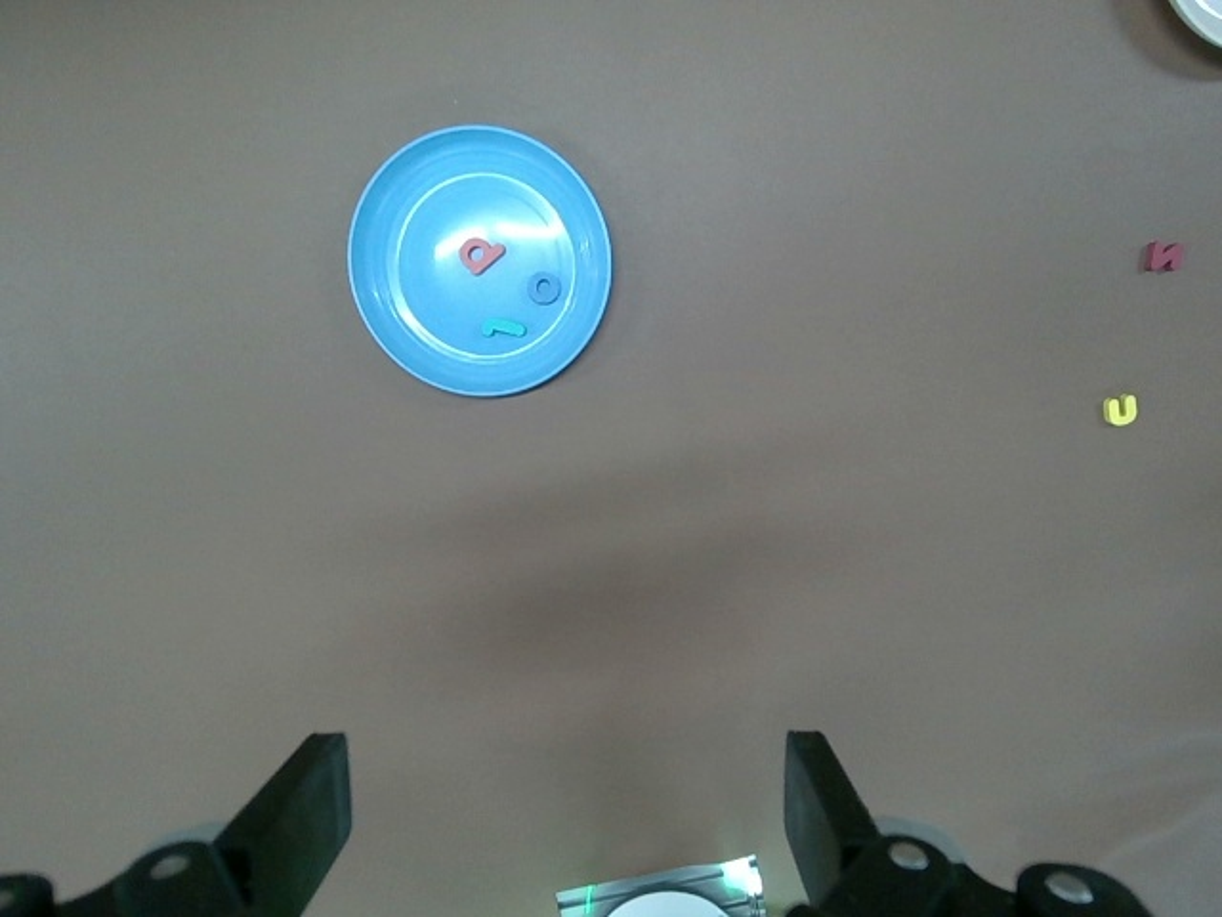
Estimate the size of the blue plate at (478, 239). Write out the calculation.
Real span ≈ 19.8 cm
Edge pixels: (479, 127), (479, 394)
Apparent span = 394 - 127 = 267 px
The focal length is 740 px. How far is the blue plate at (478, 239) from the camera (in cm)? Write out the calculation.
Depth = focal length * real span / apparent span = 740 * 19.8 / 267 = 54.9 cm
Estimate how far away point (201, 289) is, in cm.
57.5
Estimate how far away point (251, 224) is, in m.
0.567
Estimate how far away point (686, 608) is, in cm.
64.3
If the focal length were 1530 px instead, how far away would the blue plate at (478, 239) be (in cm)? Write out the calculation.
Depth = focal length * real span / apparent span = 1530 * 19.8 / 267 = 113.5 cm
